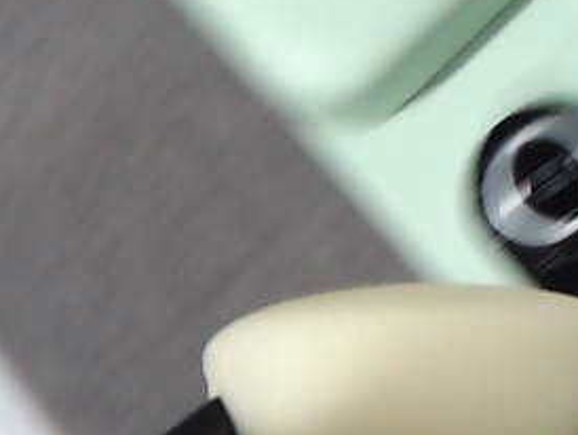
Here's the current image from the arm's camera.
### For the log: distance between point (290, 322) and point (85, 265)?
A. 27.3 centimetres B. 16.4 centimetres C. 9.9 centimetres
A.

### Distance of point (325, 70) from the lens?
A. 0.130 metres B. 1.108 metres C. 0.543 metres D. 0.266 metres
D.

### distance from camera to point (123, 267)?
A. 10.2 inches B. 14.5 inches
B.

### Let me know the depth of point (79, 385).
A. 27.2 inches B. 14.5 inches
B.

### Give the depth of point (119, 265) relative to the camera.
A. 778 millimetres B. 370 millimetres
B.

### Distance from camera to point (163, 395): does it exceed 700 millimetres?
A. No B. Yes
A.

